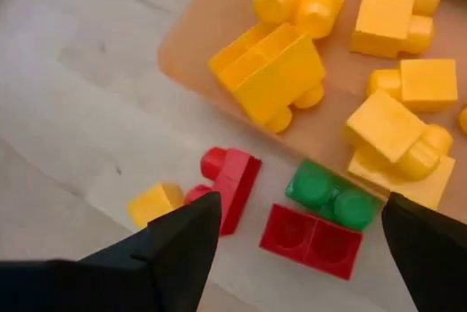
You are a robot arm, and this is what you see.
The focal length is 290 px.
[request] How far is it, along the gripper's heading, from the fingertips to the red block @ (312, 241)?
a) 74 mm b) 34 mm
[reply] a)
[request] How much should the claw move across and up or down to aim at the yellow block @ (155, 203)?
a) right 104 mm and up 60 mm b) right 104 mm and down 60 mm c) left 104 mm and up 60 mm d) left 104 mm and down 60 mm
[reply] d)
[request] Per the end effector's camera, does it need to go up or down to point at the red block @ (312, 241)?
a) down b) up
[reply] a)
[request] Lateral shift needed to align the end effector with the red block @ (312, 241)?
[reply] Right 15 mm.
